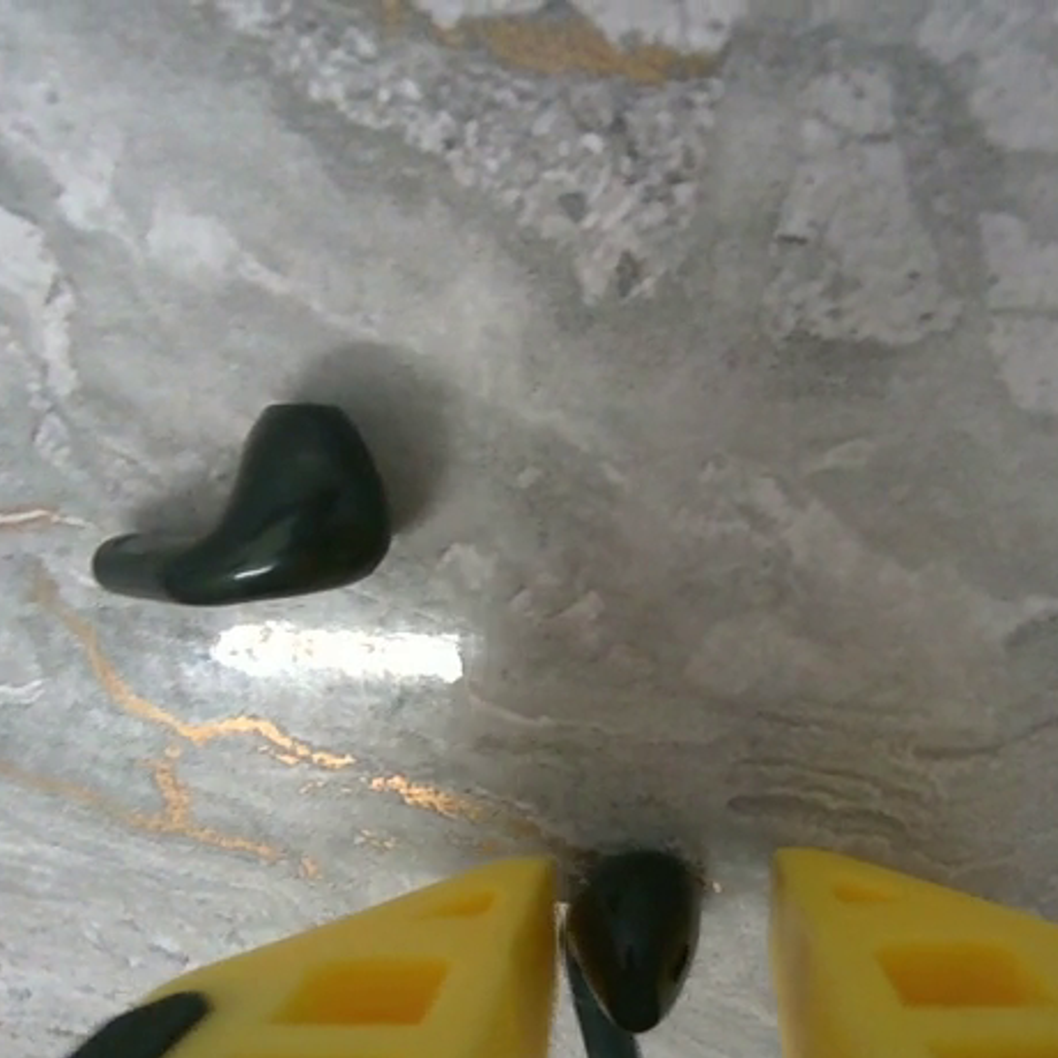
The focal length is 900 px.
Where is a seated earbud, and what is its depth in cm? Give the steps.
Position in the image: (304, 527)
Edges: (181, 603), (366, 451)
Apparent size = √((366 - 181)² + (603 - 451)²) = 239 px
True size ≈ 2.1 cm
Distance from the camera = focal length × true size / apparent size = 900 × 2.1 / 239 = 7.9 cm
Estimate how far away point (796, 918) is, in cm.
7.8
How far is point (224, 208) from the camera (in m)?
0.076
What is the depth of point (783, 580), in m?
0.081
